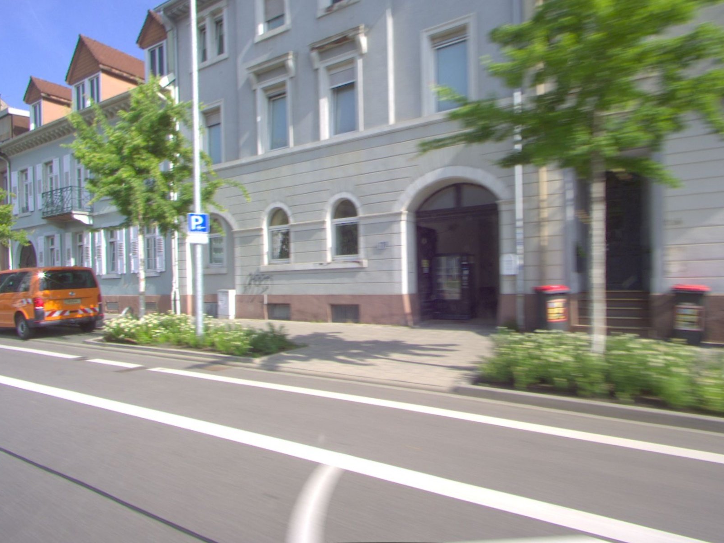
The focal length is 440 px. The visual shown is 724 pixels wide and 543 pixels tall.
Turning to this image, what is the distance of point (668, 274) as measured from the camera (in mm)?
8469

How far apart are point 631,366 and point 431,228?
897 cm

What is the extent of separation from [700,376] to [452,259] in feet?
24.3

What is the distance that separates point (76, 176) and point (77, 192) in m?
0.72

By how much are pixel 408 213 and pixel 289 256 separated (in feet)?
20.6

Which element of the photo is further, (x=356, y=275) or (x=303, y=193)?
(x=303, y=193)

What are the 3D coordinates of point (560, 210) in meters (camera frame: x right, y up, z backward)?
(4.41, 1.29, -9.61)

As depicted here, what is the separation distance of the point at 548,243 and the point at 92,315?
13068 millimetres

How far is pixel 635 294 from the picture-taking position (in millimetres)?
9658

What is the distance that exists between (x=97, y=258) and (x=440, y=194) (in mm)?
16439

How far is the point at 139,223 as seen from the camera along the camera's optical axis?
1186cm

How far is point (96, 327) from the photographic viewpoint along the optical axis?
567 inches

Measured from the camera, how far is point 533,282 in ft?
32.6

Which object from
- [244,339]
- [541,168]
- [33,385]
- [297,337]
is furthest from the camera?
[297,337]

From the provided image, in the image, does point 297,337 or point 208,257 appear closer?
point 297,337

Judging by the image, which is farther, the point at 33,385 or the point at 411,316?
the point at 411,316

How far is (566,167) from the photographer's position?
6082 millimetres

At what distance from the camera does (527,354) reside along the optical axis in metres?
6.38

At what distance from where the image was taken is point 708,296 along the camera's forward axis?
301 inches

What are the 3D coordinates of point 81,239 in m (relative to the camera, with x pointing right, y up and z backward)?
(-13.29, 1.44, -21.93)

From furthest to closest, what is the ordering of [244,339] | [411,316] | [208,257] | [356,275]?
1. [208,257]
2. [356,275]
3. [411,316]
4. [244,339]

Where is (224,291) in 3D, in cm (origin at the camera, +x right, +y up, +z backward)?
(-487, -70, -1611)

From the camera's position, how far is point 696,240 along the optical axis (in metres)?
8.26
